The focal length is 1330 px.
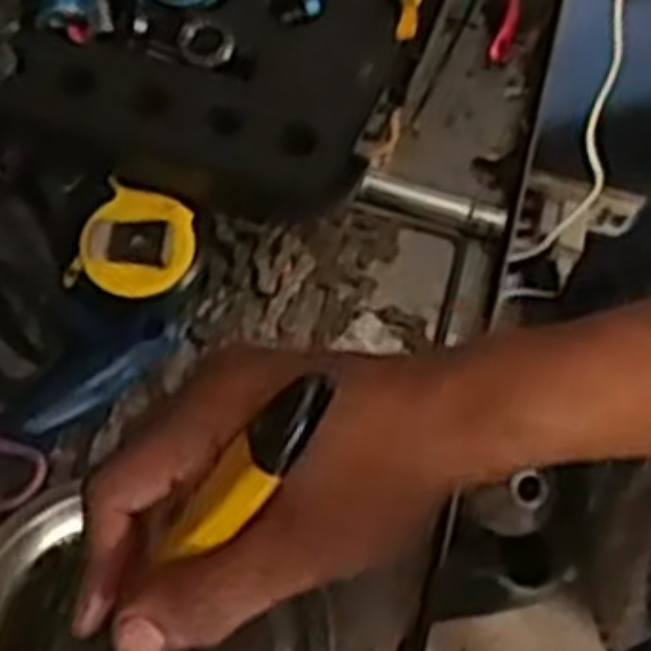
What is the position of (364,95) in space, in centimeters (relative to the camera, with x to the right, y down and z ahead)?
(1.8, -10.5, 60.0)

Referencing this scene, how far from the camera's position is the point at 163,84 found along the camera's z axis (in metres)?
0.612

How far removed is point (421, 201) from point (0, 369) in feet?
0.699

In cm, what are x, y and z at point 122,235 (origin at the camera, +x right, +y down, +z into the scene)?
(-9.4, -4.2, 61.2)

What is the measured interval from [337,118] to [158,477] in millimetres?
228

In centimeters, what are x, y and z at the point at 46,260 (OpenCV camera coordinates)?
(-13.1, -3.1, 62.2)

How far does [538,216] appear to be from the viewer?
1289 mm

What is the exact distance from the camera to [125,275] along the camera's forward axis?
1.974 feet

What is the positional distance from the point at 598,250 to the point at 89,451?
0.845m

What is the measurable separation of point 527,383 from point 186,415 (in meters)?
0.109

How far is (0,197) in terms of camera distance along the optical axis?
24.88 inches

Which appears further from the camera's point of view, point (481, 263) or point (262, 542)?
point (481, 263)

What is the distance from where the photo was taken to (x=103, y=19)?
617 mm

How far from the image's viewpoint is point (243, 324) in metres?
0.622

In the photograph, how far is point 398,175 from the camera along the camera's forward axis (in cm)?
64.9

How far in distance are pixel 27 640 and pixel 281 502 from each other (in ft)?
0.631

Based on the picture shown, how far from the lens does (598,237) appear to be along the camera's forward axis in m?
1.336

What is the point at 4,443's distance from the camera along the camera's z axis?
0.574 metres

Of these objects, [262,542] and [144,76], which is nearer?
[262,542]

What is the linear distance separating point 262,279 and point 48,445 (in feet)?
0.401
